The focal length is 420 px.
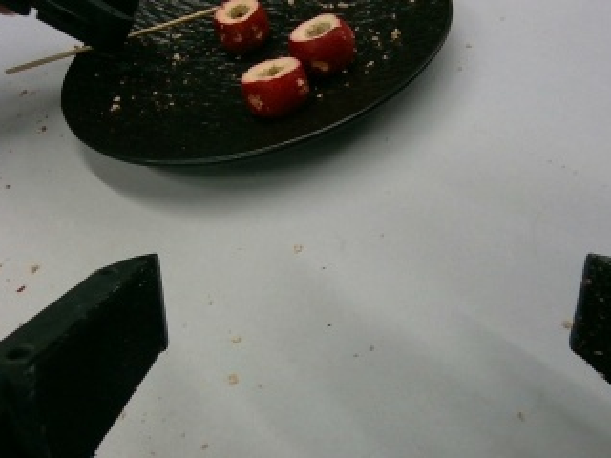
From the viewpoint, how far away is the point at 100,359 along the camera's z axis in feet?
0.230

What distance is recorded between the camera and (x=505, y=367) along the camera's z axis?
4.56 inches

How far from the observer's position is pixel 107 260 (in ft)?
0.574

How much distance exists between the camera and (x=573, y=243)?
0.134 meters

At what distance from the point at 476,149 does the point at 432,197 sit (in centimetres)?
3.2

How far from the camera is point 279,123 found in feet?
0.594

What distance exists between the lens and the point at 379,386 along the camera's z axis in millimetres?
121

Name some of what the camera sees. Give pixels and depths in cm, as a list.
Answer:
- plate [165, 113]: 21.1 cm

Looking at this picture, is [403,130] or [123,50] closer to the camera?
[403,130]

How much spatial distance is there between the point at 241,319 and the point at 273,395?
0.030 m

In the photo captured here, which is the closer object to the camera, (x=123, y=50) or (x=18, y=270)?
(x=18, y=270)

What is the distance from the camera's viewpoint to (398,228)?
0.154 m

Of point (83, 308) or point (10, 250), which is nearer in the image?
point (83, 308)

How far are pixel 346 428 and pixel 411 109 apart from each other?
141 mm

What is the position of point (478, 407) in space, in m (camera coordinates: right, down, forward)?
(0.048, 0.049, 0.111)

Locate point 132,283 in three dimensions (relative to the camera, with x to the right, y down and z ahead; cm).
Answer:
(-3.3, 1.0, 8.0)

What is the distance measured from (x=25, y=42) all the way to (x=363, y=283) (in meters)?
0.346

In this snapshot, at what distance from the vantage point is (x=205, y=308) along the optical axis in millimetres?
151
